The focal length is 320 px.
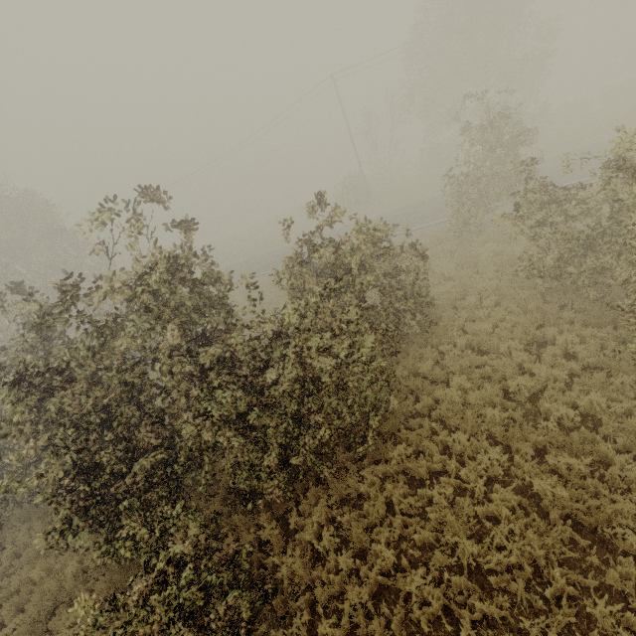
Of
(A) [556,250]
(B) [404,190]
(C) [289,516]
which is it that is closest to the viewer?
(C) [289,516]

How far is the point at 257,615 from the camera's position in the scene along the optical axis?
20.3ft

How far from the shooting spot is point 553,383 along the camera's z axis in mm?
7711

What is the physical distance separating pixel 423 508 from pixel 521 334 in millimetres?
5490

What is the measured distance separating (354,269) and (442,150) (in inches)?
1202

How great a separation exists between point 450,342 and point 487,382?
1954mm

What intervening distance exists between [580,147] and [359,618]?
28954mm

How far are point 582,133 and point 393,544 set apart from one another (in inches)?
1271

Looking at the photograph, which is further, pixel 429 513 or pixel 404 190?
pixel 404 190

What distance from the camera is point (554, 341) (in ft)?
29.3

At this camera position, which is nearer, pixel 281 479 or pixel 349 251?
pixel 281 479

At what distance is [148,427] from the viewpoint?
738 centimetres

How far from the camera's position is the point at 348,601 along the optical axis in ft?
17.4

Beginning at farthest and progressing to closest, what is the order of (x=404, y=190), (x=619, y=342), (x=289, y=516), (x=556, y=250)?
1. (x=404, y=190)
2. (x=556, y=250)
3. (x=619, y=342)
4. (x=289, y=516)

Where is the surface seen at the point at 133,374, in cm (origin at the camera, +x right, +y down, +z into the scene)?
(-409, 124, 705)

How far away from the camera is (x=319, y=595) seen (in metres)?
5.89

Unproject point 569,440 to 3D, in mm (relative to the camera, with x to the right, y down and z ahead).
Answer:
(4861, 2368, 6137)

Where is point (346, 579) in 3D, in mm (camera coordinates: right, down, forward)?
(517, 4777, 5801)

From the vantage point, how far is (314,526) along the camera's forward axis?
6.83 meters

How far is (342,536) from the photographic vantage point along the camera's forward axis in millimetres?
6824

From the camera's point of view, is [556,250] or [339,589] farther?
[556,250]

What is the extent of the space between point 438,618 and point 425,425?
12.1ft
